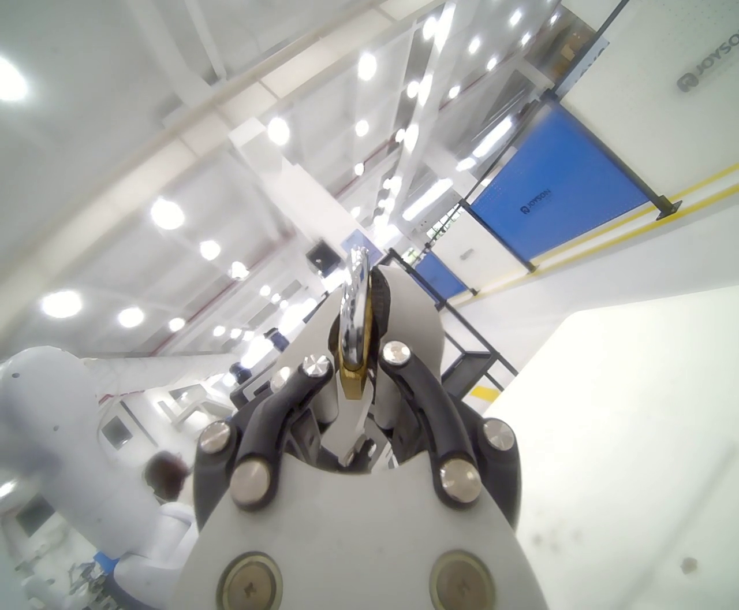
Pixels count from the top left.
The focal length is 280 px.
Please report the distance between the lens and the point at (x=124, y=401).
About 542.8 centimetres from the camera.
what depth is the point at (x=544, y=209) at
About 249.2 centimetres from the camera.
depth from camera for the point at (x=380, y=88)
That's 415.2 centimetres.
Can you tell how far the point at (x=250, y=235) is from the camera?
About 476.1 centimetres.
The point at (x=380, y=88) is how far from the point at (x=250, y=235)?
Looks like 315.4 centimetres.
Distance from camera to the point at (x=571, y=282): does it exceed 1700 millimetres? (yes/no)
yes
